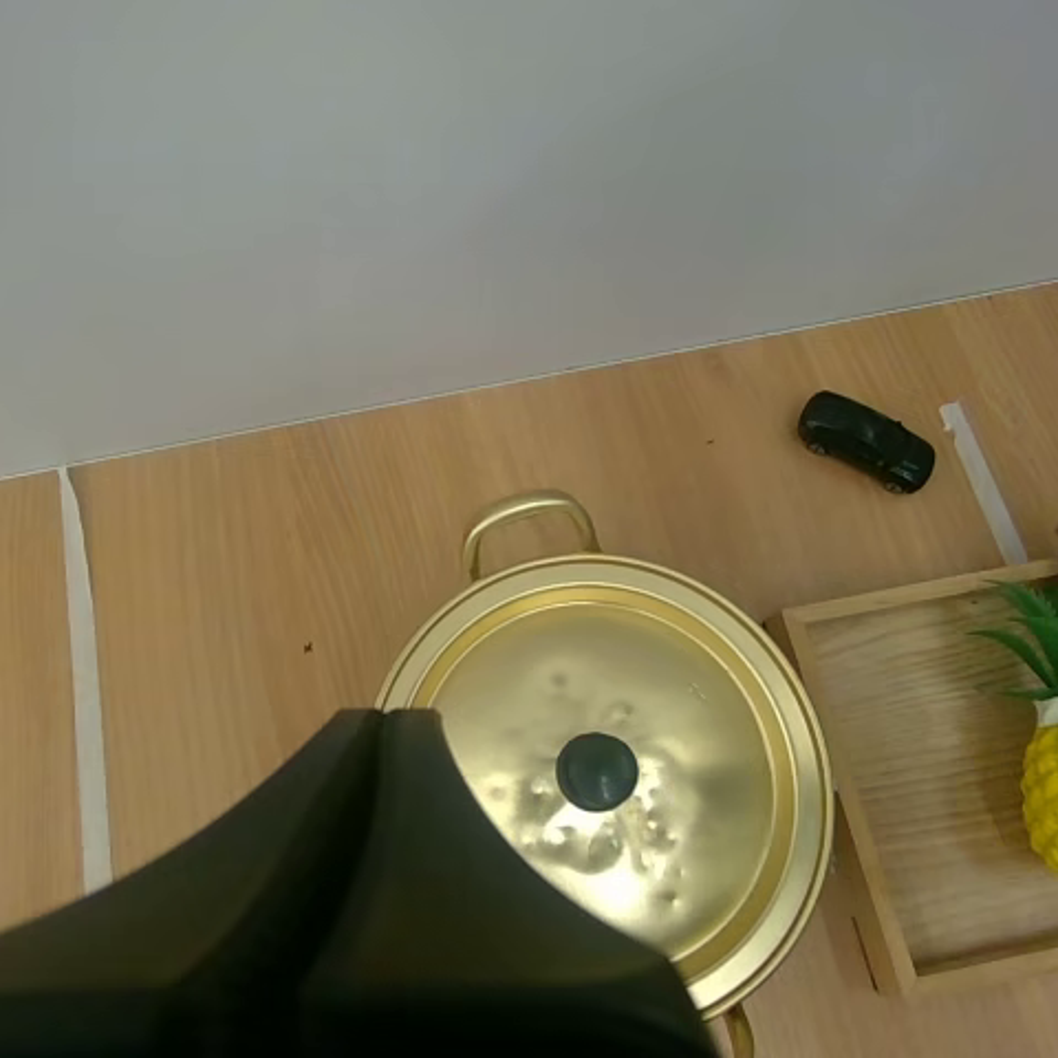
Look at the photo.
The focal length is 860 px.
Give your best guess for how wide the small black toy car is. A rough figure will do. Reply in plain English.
Roughly 0.03 metres.
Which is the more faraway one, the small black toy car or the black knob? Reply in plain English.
That's the small black toy car.
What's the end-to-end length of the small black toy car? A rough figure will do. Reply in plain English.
around 0.07 metres
